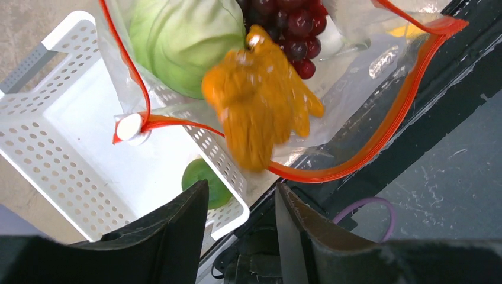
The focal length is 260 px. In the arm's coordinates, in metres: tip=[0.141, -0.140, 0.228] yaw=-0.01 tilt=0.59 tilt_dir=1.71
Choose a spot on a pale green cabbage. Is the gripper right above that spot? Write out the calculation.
Pale green cabbage: pixel (183, 35)
Going straight down, the gripper lands at: (264, 121)
Offset right in the image ≈ -0.041 m
Offset up in the image ≈ 0.087 m
Image right, in the arm's axes = (cos(yaw), sin(yaw)) = (cos(-0.01), sin(-0.01)) = (1.000, -0.010)
Image up, in the arm's axes = (-sin(yaw), cos(yaw)) = (0.010, 1.000)
Move = offset right × image right + offset up × image up = -0.041 × (1.000, -0.010) + 0.087 × (0.010, 1.000) = (-0.040, 0.087) m
Goal = tip + move = (0.141, -0.140) + (-0.040, 0.087) = (0.101, -0.053) m
Distance to move = √((-0.040)² + 0.087²) = 0.096 m
Lined up (within 0.02 m)? 0.096 ≥ 0.02, so no
